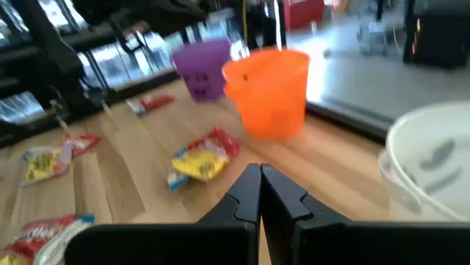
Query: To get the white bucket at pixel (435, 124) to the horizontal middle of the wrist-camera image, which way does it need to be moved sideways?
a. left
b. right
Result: a
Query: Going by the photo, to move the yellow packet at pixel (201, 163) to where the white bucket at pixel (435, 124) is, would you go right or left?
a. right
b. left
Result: a
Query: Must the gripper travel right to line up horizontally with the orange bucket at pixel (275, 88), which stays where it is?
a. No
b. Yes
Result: b
